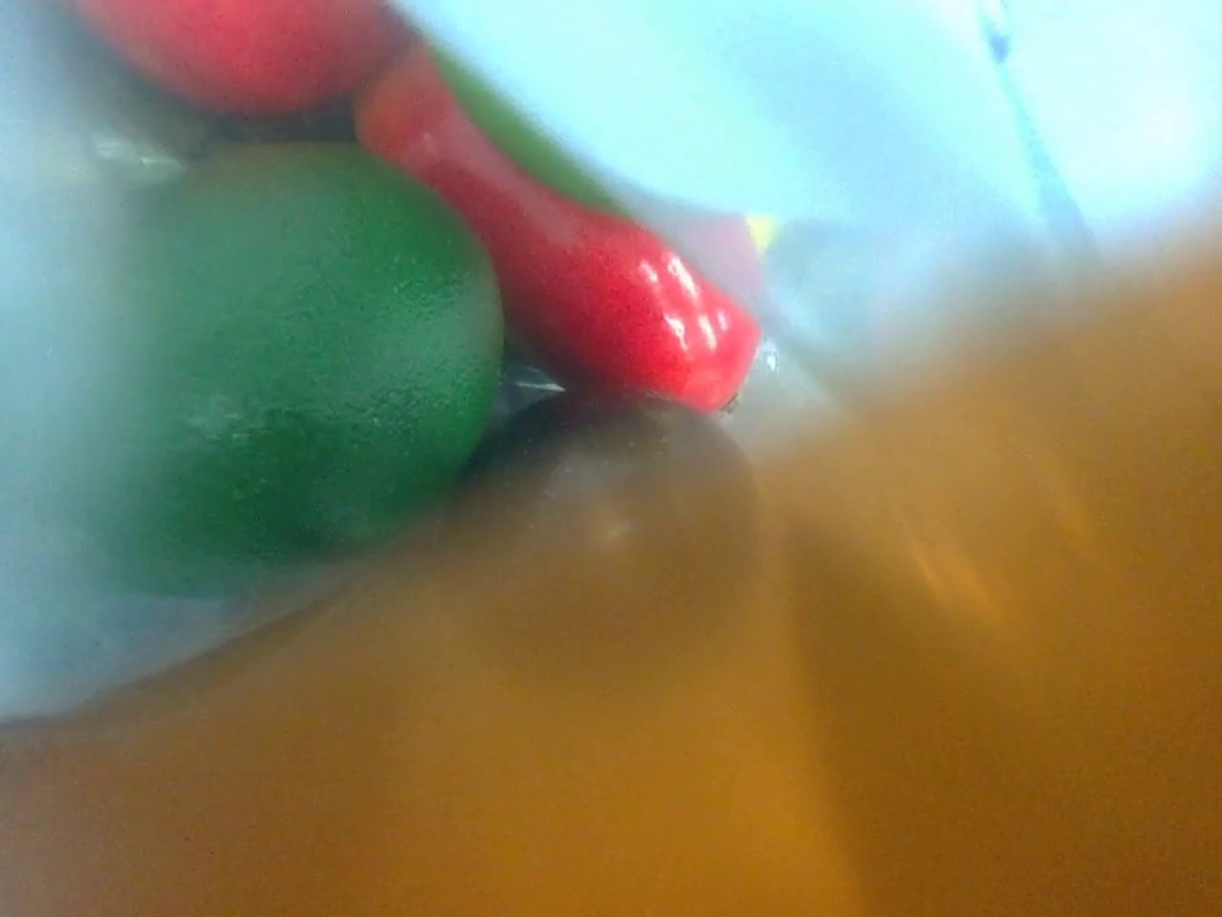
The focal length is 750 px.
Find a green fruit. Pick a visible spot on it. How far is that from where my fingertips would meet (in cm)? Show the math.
Where the fingertips would meet: at (610, 553), depth ≈ 14.9 cm
Green fruit: at (308, 339), depth ≈ 10.4 cm
Forward = object depth - fingertip depth = 10.4 - 14.9 = -4.5 cm
Right of the fingertips ≈ -4.2 cm
Down from the fingertips ≈ -3.6 cm
Straight-line distance = √(forward² + right² + down²) = √((-4.5)² + (-4.2)² + (-3.6)²) = 7.1 cm
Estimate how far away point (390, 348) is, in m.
0.11
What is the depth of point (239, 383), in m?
0.10
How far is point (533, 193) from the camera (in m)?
0.14
